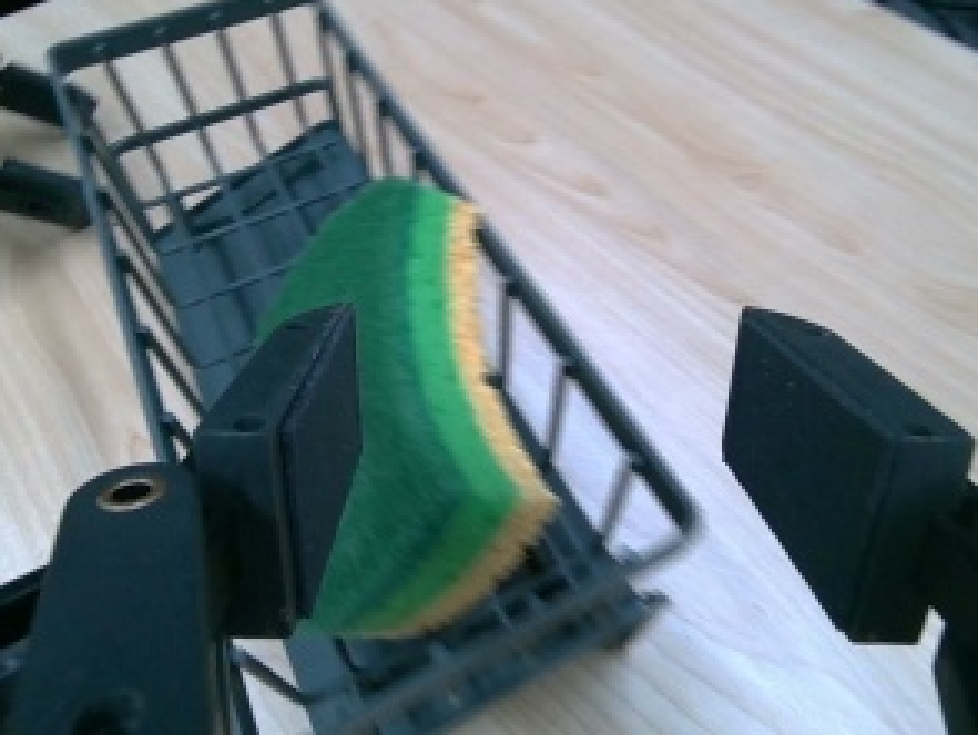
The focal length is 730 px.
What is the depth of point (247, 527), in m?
0.072
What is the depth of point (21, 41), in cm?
41.8
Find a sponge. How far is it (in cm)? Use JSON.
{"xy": [424, 400], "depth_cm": 14.2}
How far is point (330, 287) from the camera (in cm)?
17.4
